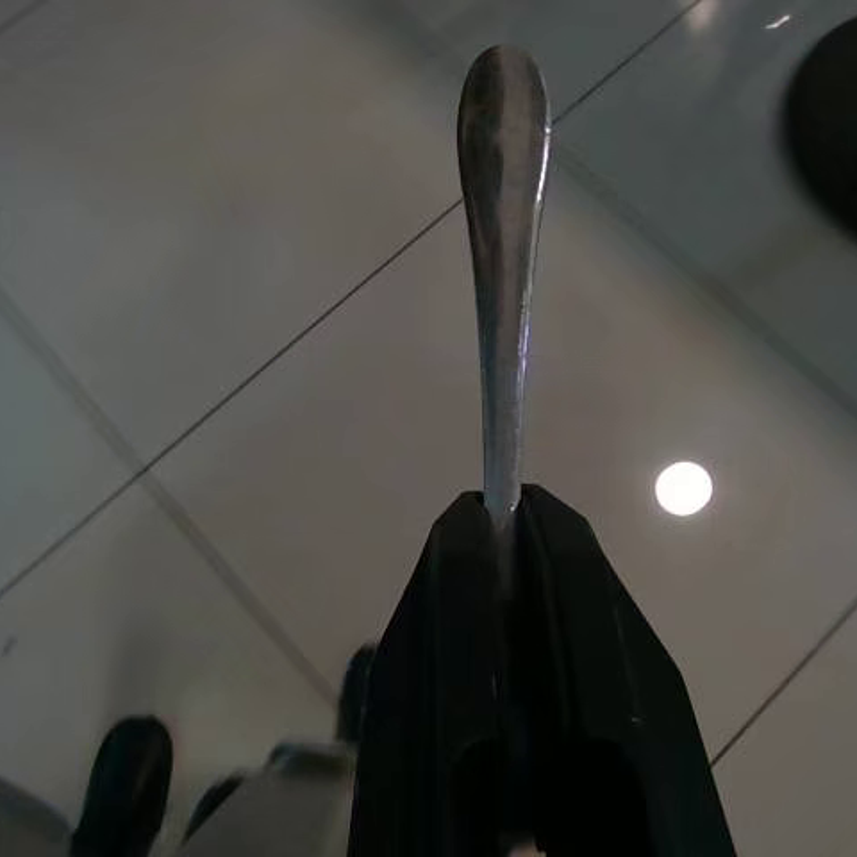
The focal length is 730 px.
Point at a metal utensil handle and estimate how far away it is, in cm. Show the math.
Location: (502, 213)
Edges: (504, 47), (504, 525)
Apparent size = 525 - 47 = 478 px
Physical size ~ 6.9 cm
Distance = focal length * physical size / apparent size = 730 * 6.9 / 478 = 10.5 cm
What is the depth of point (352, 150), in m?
0.883
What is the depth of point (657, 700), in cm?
7.0
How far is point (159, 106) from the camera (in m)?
0.891
